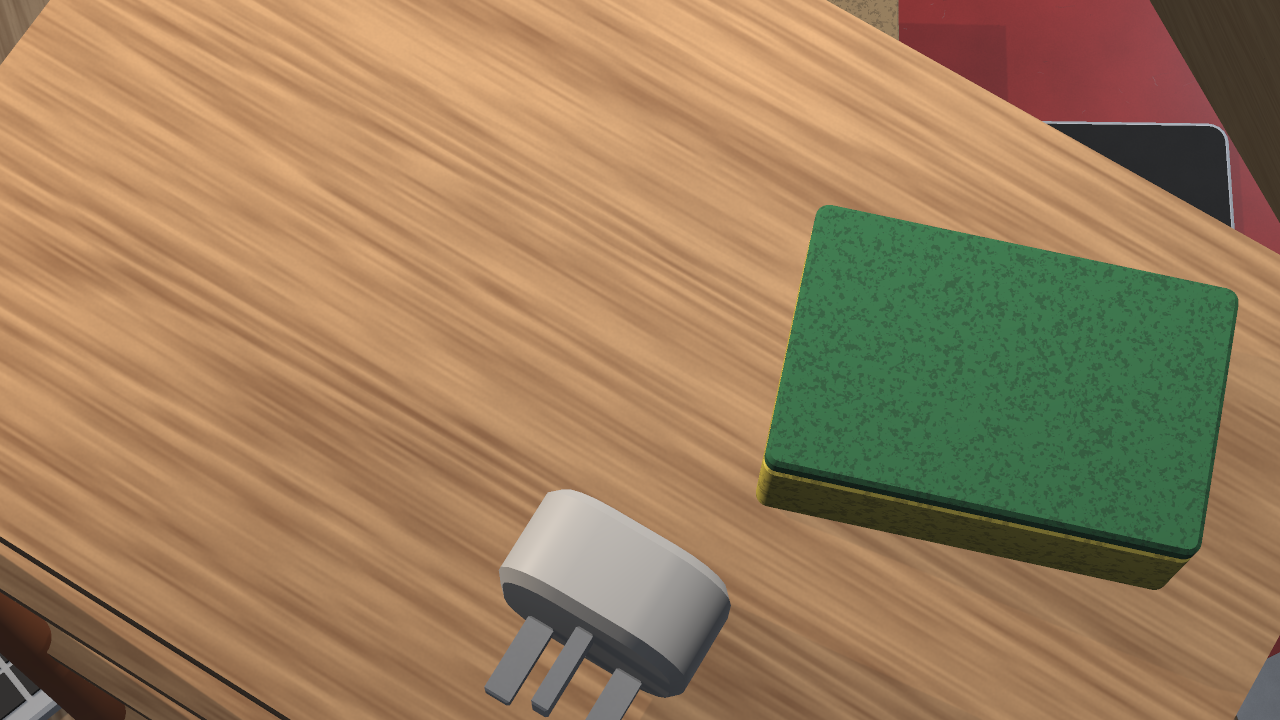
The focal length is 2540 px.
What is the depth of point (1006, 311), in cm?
54.5
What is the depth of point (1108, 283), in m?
0.547
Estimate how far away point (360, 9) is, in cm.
60.3
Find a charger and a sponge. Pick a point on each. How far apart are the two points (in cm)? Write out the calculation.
Charger: at (605, 606), depth ≈ 51.6 cm
Sponge: at (1000, 398), depth ≈ 53.9 cm
Difference across the image ≈ 9.3 cm
Depth difference = 53.9 − 51.6 = 2.3 cm
Distance = √(difference across the image² + depth difference²) = √(9.3² + 2.3²) = 9.6 cm
